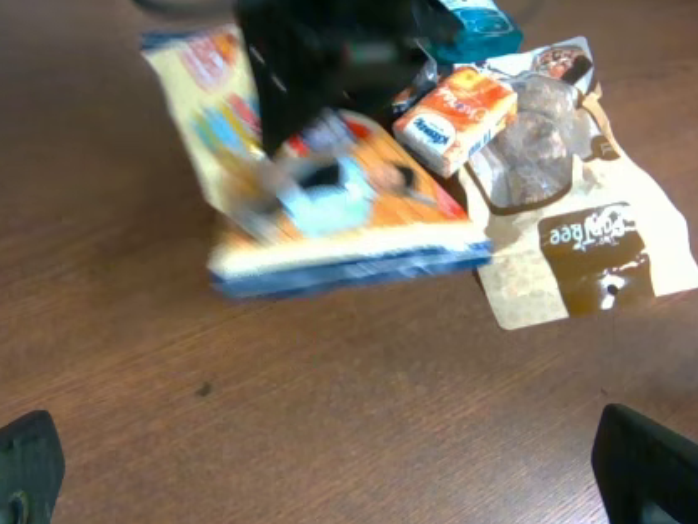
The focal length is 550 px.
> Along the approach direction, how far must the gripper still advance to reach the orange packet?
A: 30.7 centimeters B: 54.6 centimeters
A: 30.7 centimeters
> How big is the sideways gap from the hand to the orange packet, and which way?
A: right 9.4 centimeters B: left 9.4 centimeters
A: right 9.4 centimeters
